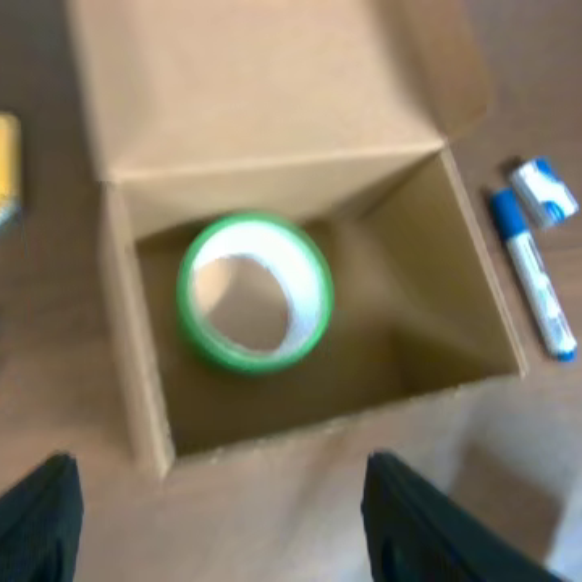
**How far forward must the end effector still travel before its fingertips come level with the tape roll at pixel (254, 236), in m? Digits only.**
0.237

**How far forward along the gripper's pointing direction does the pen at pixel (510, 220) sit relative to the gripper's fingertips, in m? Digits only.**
0.321

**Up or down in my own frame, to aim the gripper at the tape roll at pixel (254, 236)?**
down

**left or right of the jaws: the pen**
right

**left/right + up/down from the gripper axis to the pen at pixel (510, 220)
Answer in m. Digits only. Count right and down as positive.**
[0.220, 0.057]

